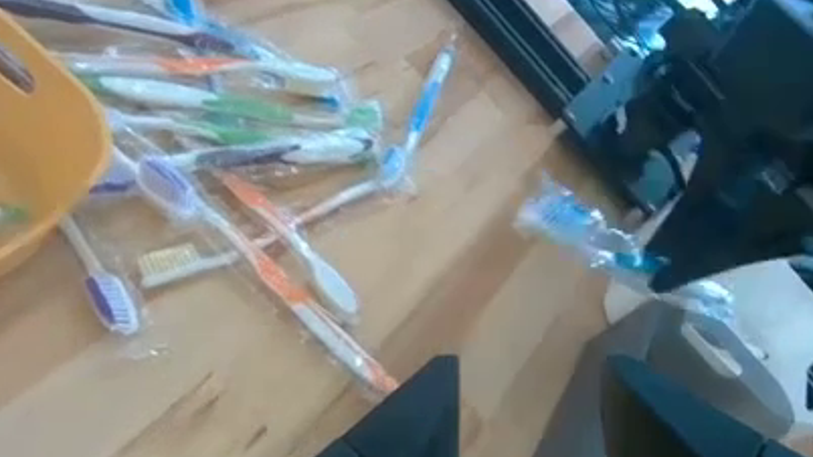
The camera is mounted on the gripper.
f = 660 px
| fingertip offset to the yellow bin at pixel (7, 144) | 0.21 m left / 0.01 m up / 0.18 m forward |
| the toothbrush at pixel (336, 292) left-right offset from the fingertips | 0.09 m left |
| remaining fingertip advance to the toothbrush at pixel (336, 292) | 0.24 m |
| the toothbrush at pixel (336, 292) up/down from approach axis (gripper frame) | 0.09 m down |
